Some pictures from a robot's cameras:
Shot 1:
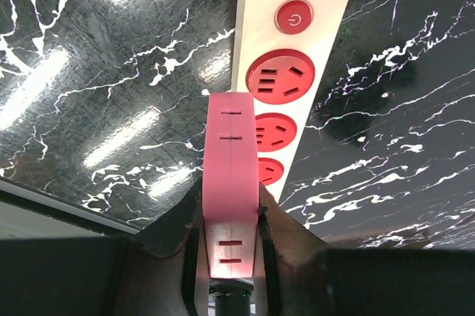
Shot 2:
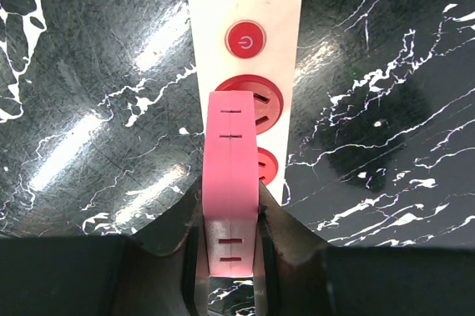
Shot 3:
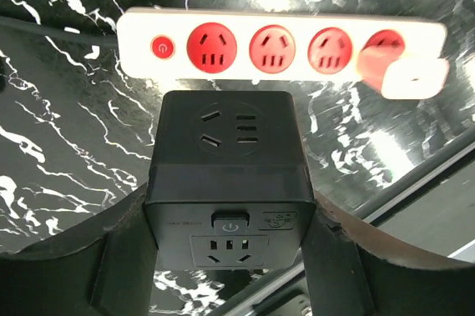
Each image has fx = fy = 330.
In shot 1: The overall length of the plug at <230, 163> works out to 7.0 cm.
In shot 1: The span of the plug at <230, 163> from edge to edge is 1.7 cm.
